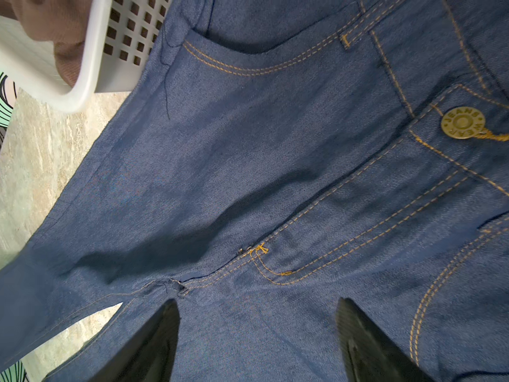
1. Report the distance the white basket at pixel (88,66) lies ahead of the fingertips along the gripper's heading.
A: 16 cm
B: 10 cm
B
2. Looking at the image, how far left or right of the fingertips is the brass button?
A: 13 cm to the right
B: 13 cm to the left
A
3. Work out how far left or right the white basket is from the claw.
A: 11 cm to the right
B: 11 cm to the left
B
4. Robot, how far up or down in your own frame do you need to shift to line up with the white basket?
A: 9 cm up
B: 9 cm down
A
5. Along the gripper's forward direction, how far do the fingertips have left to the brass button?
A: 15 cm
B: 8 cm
B
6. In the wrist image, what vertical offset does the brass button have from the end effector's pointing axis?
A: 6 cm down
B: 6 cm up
B
